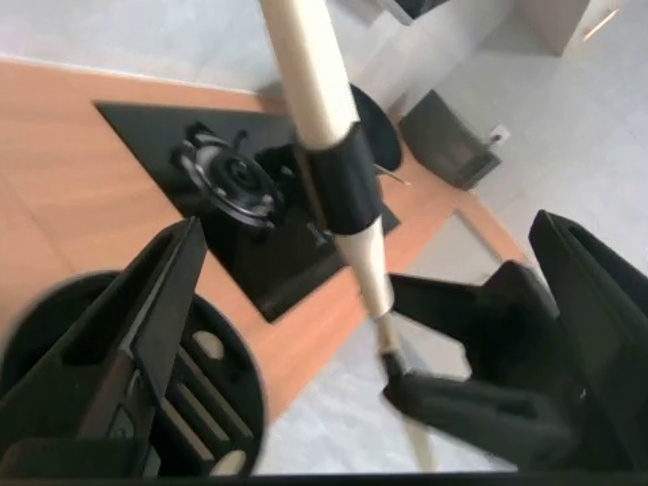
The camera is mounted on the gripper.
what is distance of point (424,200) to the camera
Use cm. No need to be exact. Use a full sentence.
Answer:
The depth of point (424,200) is 148 centimeters.
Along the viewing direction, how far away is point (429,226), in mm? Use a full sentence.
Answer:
From the lens, point (429,226) is about 1347 millimeters away.
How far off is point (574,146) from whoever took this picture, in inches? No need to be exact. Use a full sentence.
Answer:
The z-distance from the camera to point (574,146) is 77 inches.
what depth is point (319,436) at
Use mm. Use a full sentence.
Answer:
The camera is separated from point (319,436) by 1659 millimeters.
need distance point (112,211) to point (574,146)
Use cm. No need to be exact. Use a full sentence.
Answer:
As the crow flies, point (112,211) to point (574,146) is 204 centimeters.
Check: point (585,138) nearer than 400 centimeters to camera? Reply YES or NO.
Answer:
YES.
